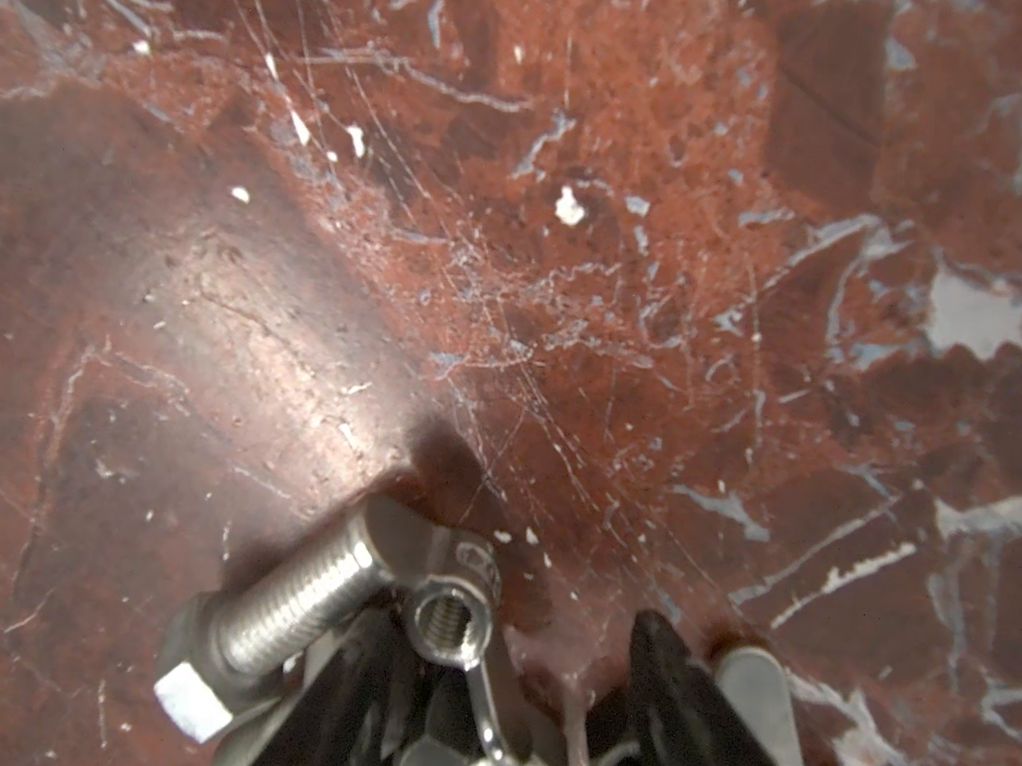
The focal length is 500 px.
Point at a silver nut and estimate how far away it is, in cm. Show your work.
Location: (207, 698)
Edge pixels: (167, 626), (247, 718)
Size in the image = sqrt((247 - 167)**2 + (718 - 626)**2) = 122 px
True size ~ 2.3 cm
Depth = focal length * true size / size in the image = 500 * 2.3 / 122 = 9.4 cm
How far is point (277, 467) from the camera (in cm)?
11.0
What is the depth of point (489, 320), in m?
0.101
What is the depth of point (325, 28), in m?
0.093
